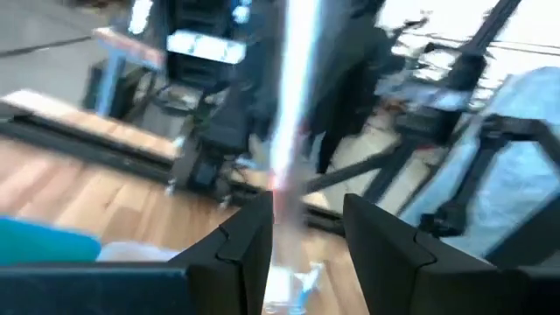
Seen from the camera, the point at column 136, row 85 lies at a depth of 83.2 inches.
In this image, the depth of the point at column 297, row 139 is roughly 4.0 inches.
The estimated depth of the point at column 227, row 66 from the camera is 7.0 inches.
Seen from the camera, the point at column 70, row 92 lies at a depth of 91.2 inches.
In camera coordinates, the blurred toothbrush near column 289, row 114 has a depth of 3.9 inches.
